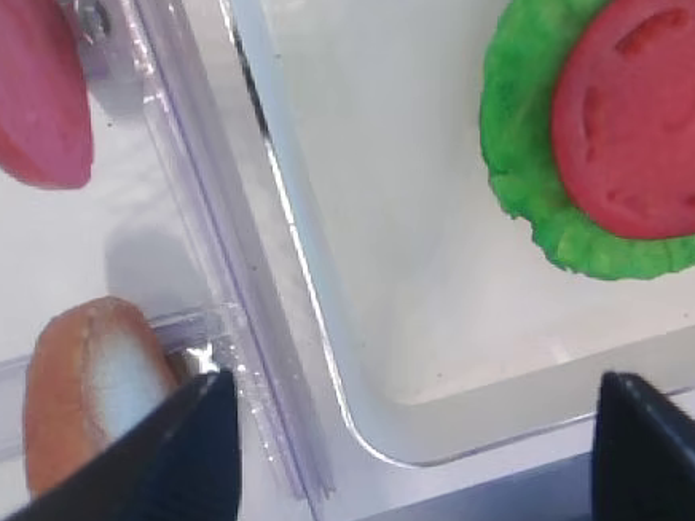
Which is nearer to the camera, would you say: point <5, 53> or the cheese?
This photo doesn't show any cheese.
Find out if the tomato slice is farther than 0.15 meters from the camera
yes
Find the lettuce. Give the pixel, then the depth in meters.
<525, 83>, 0.233 meters
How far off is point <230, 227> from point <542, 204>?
I'd say 0.103 meters.
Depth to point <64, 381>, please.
It's 0.196 meters away.
